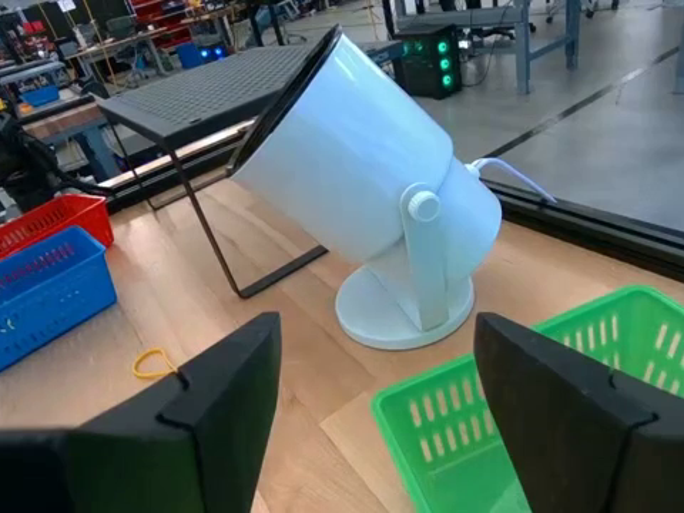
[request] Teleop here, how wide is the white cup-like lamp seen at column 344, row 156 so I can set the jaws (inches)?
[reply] Approximately 4 inches
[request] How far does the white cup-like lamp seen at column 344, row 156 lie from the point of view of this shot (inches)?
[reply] Approximately 9 inches
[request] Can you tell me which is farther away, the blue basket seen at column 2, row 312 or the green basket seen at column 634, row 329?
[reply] The blue basket
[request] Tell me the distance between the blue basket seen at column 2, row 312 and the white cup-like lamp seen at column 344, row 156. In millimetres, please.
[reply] Approximately 336 millimetres
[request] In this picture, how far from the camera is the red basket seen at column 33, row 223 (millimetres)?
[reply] Approximately 584 millimetres
